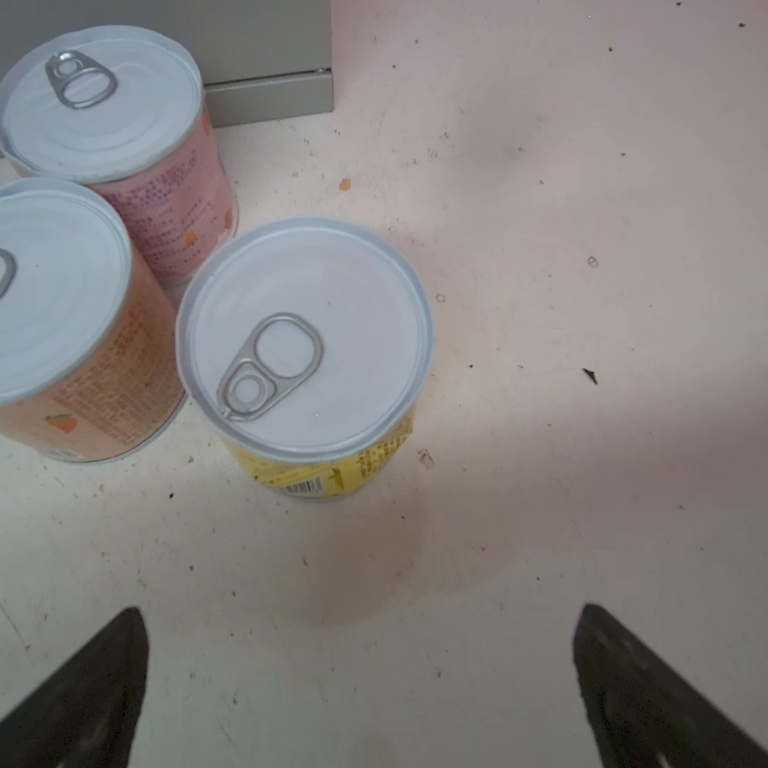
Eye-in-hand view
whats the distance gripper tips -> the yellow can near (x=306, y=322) Approximately 7.7 centimetres.
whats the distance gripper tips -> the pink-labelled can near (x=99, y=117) Approximately 17.9 centimetres.
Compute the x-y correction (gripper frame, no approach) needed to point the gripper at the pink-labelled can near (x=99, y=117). Left by 9.0 centimetres, then up by 9.2 centimetres.
